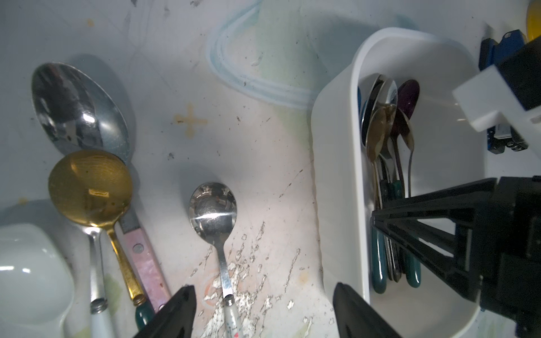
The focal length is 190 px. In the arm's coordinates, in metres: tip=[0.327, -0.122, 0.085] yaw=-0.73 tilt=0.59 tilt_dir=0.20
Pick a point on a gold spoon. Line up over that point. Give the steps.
Gold spoon: at (91, 189)
Going straight down, the gripper lands at: (234, 238)
Gap right in the picture: about -0.091 m
Gap up in the picture: about 0.043 m
Picture right, in the arm's axes = (cos(yaw), sin(yaw)) = (cos(-0.73), sin(-0.73)) = (0.745, -0.667)
Picture up, in the arm's axes = (-sin(yaw), cos(yaw)) = (0.667, 0.745)
Move = gap right * picture right + gap up * picture up = -0.091 * (0.745, -0.667) + 0.043 * (0.667, 0.745) = (-0.039, 0.093) m
New position = tip + move = (0.327, -0.122) + (-0.039, 0.093) = (0.288, -0.029) m
Length of the move = sqrt((-0.039)^2 + 0.093^2) = 0.101 m
Lined up before moving (within 0.02 m)? 0.101 >= 0.02, so no
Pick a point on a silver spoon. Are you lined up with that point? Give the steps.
Silver spoon: at (213, 203)
Going straight down, the gripper lands at: (234, 238)
Gap right in the picture: about -0.020 m
Gap up in the picture: about 0.032 m
Picture right, in the arm's axes = (cos(yaw), sin(yaw)) = (cos(-0.73), sin(-0.73)) = (0.745, -0.667)
Picture up, in the arm's axes = (-sin(yaw), cos(yaw)) = (0.667, 0.745)
Move = gap right * picture right + gap up * picture up = -0.020 * (0.745, -0.667) + 0.032 * (0.667, 0.745) = (0.006, 0.037) m
New position = tip + move = (0.327, -0.122) + (0.006, 0.037) = (0.333, -0.085) m
Length of the move = sqrt(0.006^2 + 0.037^2) = 0.037 m
Lined up (within 0.02 m)? 0.037 >= 0.02, so no
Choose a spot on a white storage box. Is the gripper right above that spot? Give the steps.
White storage box: at (427, 311)
Going straight down, the gripper lands at: (234, 238)
Gap right in the picture: about 0.190 m
Gap up in the picture: about -0.080 m
Picture right, in the arm's axes = (cos(yaw), sin(yaw)) = (cos(-0.73), sin(-0.73)) = (0.745, -0.667)
Picture up, in the arm's axes = (-sin(yaw), cos(yaw)) = (0.667, 0.745)
Move = gap right * picture right + gap up * picture up = 0.190 * (0.745, -0.667) + (-0.080) * (0.667, 0.745) = (0.088, -0.186) m
New position = tip + move = (0.327, -0.122) + (0.088, -0.186) = (0.415, -0.308) m
Length of the move = sqrt(0.088^2 + (-0.186)^2) = 0.206 m
Lined up (within 0.02 m)? 0.206 >= 0.02, so no
